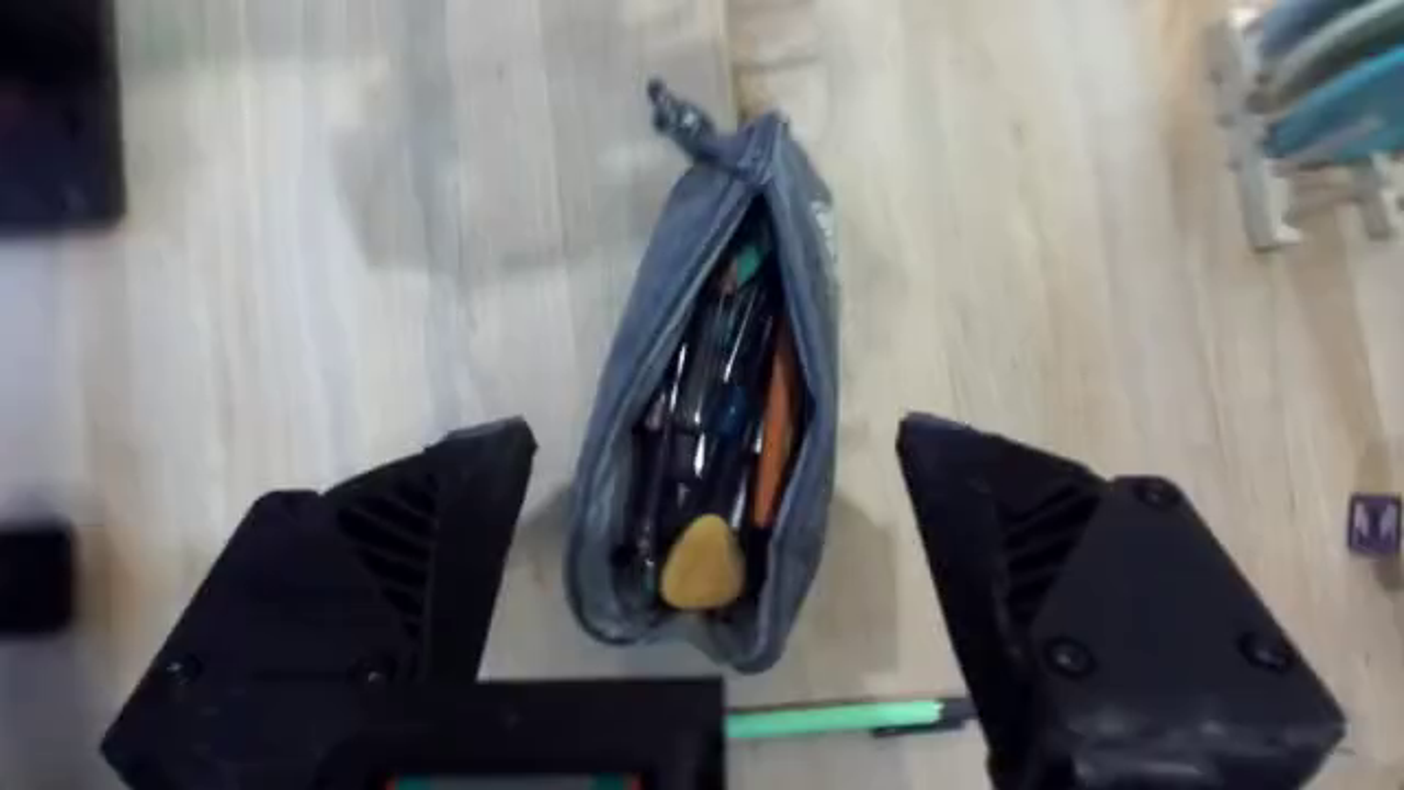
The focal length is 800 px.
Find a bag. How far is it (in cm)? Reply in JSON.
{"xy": [749, 178], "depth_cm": 30.2}
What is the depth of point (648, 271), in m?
0.330
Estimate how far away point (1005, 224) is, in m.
0.410
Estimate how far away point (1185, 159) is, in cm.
42.3
